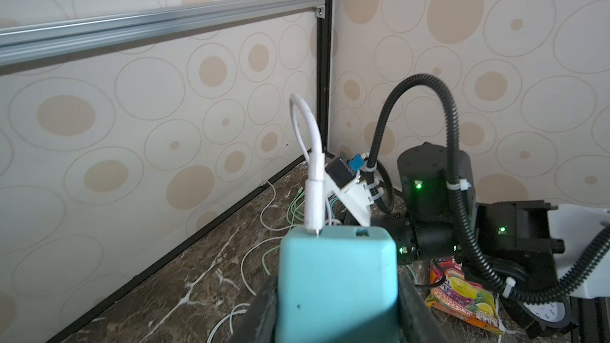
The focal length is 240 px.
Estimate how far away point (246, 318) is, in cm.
7.0
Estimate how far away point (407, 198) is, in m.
0.259
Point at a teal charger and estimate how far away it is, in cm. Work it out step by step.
Pixel: (337, 325)
Edge pixels: (277, 296), (397, 296)
Size in the image = 397 - 277 = 120 px
Real size ≈ 3.8 cm
Distance = focal length · real size / size in the image = 240 · 3.8 / 120 = 7.6 cm
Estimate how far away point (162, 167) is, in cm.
48.8
